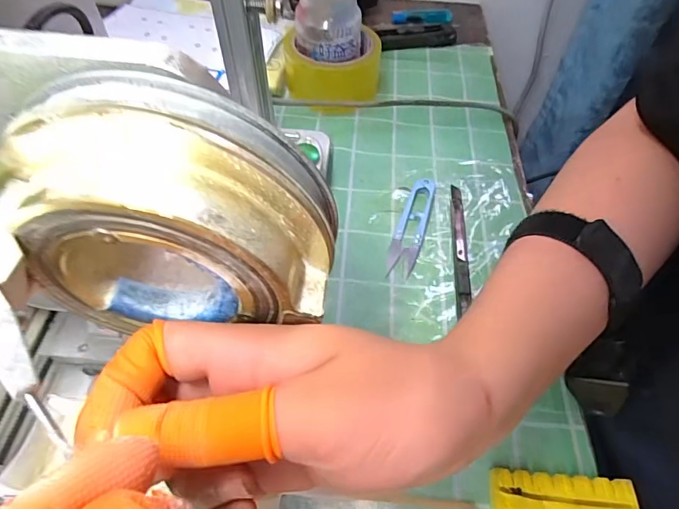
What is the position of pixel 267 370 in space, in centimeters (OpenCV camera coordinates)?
(-2.4, 4.0, 15.1)

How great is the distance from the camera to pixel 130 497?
0.095 metres

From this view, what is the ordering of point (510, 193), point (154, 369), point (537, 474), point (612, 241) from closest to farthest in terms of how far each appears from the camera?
point (154, 369), point (612, 241), point (537, 474), point (510, 193)

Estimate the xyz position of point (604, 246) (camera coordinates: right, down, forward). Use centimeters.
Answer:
(13.4, -0.4, 21.6)

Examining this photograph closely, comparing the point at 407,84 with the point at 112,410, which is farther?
the point at 407,84

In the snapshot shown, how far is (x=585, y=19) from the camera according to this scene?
1.786ft

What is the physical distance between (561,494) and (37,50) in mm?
312

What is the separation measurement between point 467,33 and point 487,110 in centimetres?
16.3

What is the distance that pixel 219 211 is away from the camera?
0.133 metres

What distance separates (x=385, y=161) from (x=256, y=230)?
0.967 feet

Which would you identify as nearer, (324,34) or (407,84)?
(324,34)

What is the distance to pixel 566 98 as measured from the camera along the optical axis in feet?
2.014

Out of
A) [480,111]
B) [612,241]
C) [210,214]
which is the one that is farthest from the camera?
[480,111]

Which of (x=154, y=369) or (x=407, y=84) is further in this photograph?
(x=407, y=84)

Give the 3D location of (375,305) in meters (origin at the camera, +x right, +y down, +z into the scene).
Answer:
(0.027, 0.038, 0.324)

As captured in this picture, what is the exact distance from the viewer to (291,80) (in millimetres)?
458

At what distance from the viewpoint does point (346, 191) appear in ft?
1.283

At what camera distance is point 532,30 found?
62.7cm

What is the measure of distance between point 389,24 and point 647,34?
11.60 inches

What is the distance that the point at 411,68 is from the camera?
50.3 centimetres

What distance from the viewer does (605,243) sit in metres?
0.217

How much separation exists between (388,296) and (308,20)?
26.7 cm

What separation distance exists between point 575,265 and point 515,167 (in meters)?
0.230
